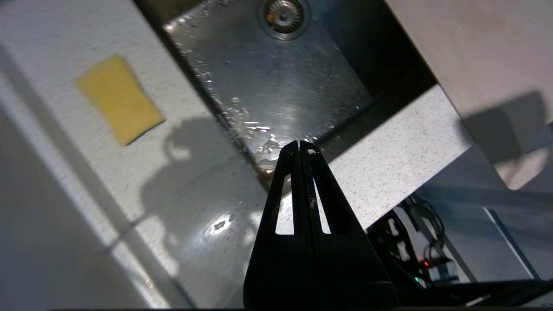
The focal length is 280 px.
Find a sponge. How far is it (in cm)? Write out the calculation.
Pixel: (119, 99)
Opposite edges: (95, 65), (142, 134)
Size in pixels = √((142 − 95)² + (134 − 65)²) = 83 px
Actual size ≈ 10.2 cm
Distance from the camera = focal length × actual size ÷ size in pixels = 280 × 10.2 ÷ 83 = 34.4 cm
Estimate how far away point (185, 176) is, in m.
0.36
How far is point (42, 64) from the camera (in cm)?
33.9
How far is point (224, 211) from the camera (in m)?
0.37
